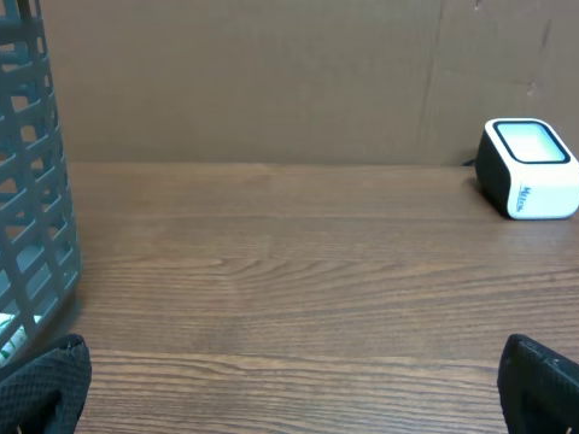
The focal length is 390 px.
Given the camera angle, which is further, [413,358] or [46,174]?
[413,358]

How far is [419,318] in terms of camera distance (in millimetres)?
332

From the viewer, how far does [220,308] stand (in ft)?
1.129

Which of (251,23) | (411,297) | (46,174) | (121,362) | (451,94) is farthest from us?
(451,94)

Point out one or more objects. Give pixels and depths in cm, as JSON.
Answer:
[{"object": "scanner", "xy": [531, 171], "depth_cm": 44.3}]

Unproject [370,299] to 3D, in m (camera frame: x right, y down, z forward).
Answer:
(0.073, 0.074, 0.353)

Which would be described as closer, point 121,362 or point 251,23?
point 121,362

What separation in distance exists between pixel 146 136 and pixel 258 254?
1.072ft

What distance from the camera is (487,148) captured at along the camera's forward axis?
501 mm

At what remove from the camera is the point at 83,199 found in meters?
0.522

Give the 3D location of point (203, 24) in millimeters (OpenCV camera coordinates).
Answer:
(-117, -261, 529)

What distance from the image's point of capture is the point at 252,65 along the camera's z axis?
553mm

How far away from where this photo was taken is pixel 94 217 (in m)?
0.480

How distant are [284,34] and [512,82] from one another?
0.327 meters

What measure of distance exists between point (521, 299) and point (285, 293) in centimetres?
21.4

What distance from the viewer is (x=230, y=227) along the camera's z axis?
459 millimetres

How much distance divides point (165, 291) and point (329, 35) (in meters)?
0.394

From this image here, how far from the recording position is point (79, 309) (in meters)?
0.343
